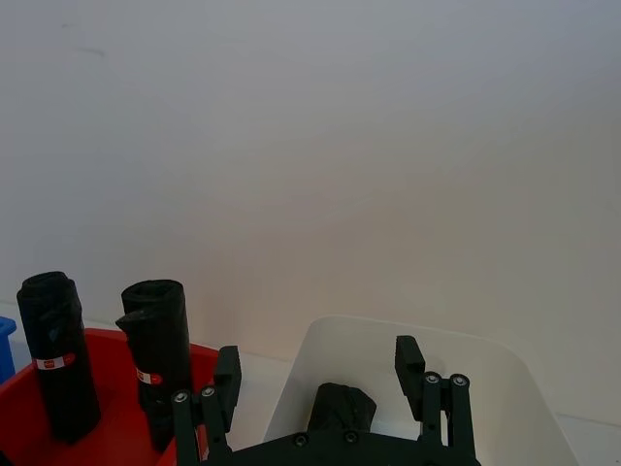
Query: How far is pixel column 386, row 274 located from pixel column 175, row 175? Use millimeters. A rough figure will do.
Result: 260 mm
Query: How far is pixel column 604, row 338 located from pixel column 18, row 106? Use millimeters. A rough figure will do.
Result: 691 mm
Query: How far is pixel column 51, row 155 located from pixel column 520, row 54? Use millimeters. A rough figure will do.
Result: 510 mm
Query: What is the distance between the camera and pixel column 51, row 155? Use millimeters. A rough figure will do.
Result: 457 mm
